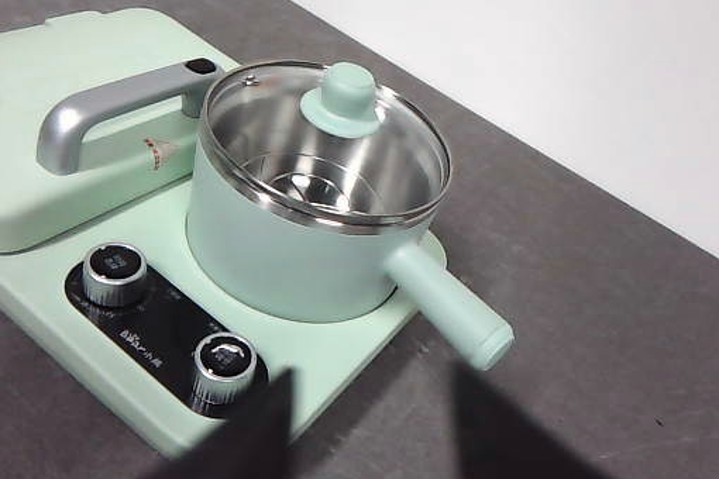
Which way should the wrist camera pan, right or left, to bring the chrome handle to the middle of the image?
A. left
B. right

A

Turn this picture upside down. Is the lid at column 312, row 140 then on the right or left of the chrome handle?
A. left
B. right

A

